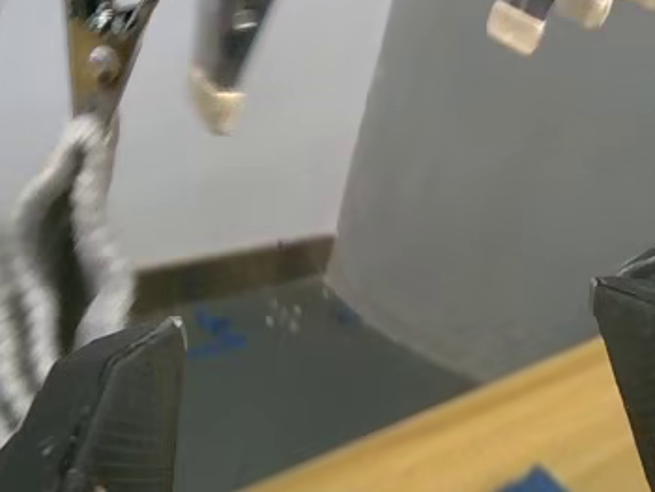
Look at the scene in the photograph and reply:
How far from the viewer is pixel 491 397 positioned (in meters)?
0.381

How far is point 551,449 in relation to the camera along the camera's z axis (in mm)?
362

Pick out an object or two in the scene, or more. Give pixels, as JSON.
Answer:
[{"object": "grey socks", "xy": [19, 270]}]

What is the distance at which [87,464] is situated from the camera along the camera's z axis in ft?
0.219

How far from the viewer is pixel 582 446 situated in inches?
14.38

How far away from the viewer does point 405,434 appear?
0.358 metres

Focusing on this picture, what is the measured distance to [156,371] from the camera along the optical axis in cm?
9.2
